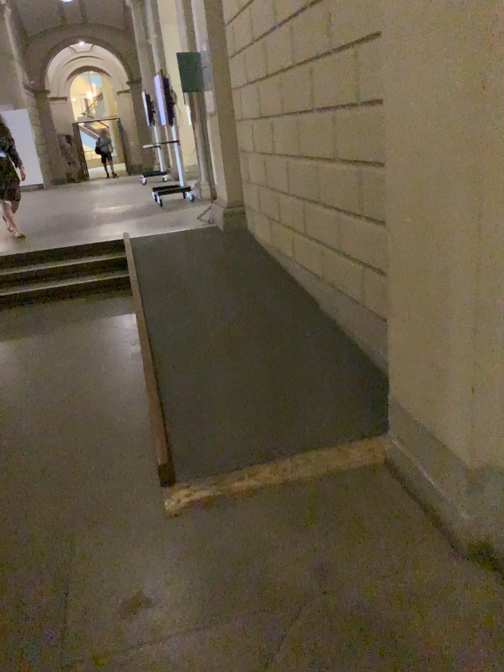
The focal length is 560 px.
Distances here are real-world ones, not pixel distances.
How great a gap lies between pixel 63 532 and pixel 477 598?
1.51 m

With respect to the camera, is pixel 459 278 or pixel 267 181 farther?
pixel 267 181

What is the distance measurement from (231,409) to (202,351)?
0.67 meters

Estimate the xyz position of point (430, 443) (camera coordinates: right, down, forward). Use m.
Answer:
(0.64, 0.41, 1.99)

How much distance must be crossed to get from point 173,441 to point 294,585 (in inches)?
40.5

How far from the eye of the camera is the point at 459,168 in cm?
152

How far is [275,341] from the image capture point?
3.50 meters

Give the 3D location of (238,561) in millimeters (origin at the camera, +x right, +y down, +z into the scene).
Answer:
(-42, 812, 1939)

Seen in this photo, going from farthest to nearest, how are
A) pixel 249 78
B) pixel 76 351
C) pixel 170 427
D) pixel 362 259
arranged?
pixel 249 78 > pixel 76 351 > pixel 362 259 > pixel 170 427

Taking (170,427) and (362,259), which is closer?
(170,427)

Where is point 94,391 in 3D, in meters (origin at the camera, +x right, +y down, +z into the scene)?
(-0.95, 0.38, 3.40)

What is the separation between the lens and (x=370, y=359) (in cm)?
314

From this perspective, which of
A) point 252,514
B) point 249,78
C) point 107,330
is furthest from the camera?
point 249,78

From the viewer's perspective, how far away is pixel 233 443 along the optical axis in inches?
103

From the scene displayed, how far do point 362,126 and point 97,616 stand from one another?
2.38 metres

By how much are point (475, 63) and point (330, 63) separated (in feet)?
5.70

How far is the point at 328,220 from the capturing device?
3.50 m

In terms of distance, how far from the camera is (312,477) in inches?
91.9

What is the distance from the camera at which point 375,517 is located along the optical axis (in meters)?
2.08

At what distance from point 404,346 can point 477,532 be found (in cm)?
67

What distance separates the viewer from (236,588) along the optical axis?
72.0 inches

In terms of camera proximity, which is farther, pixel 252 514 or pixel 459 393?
pixel 252 514

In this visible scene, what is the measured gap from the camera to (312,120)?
3408mm
